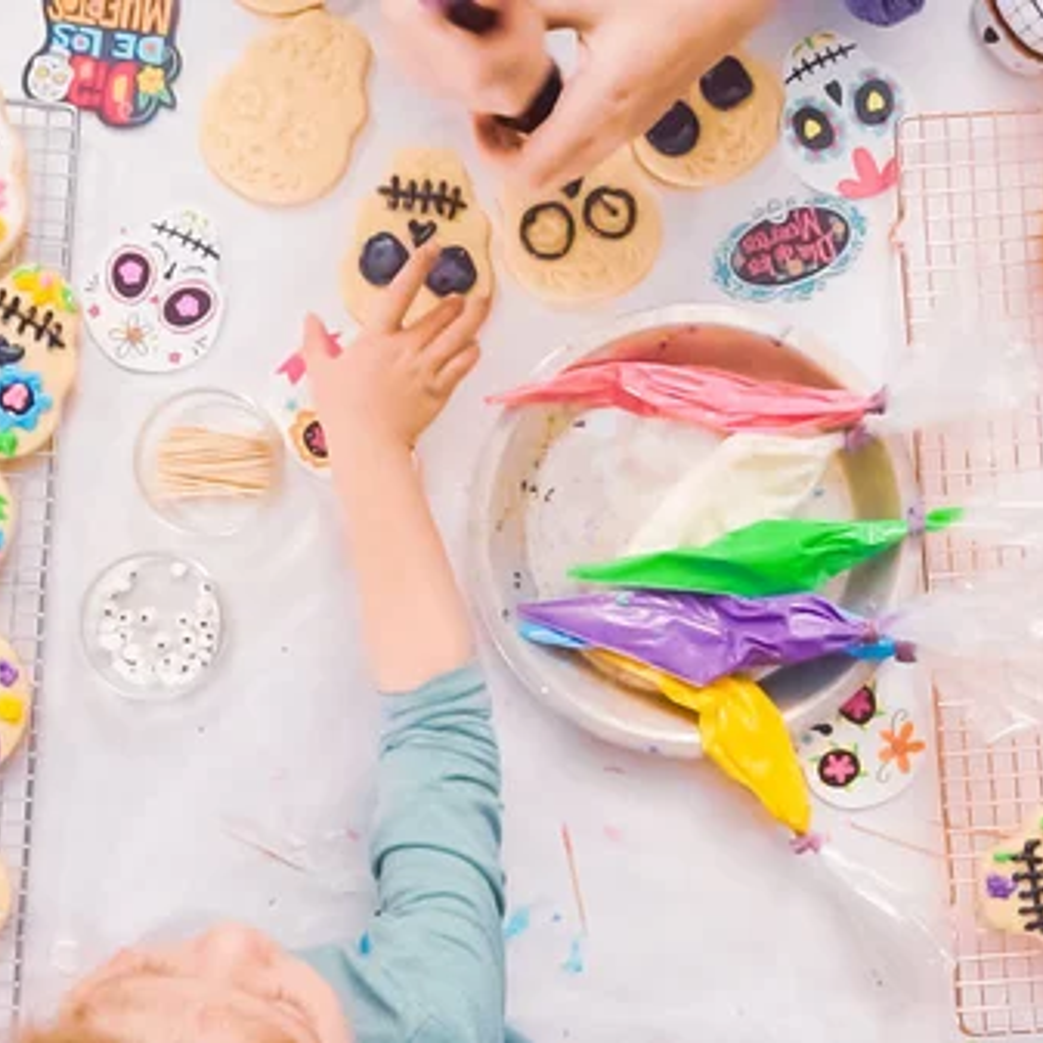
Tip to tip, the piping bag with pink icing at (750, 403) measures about 259 millimeters.
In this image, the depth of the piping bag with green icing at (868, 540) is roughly 1190 millimeters.
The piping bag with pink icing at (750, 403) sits 1202 millimeters from the camera.
